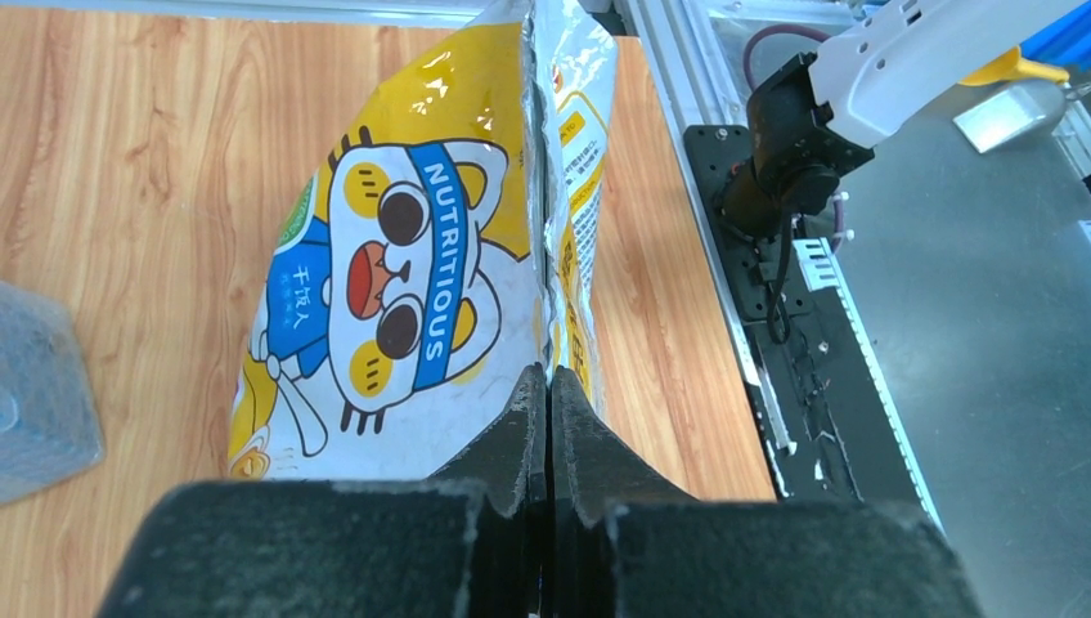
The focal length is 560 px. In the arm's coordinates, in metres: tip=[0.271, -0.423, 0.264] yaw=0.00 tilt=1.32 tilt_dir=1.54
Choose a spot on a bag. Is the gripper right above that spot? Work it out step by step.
Bag: pixel (412, 258)
Going straight down, the gripper lands at: (491, 491)
Error right in the image ≈ -0.048 m
Error up in the image ≈ 0.068 m
Image right, in the arm's axes = (cos(yaw), sin(yaw)) = (cos(0.00), sin(0.00)) = (1.000, 0.000)
Image up, in the arm's axes = (-sin(yaw), cos(yaw)) = (0.000, 1.000)
Move = error right * image right + error up * image up = -0.048 * (1.000, 0.000) + 0.068 * (0.000, 1.000) = (-0.048, 0.068) m
Target = tip + move = (0.271, -0.423) + (-0.048, 0.068) = (0.223, -0.355) m
Length of the move = sqrt((-0.048)^2 + 0.068^2) = 0.083 m
Lined up (within 0.02 m)? 0.083 >= 0.02, so no
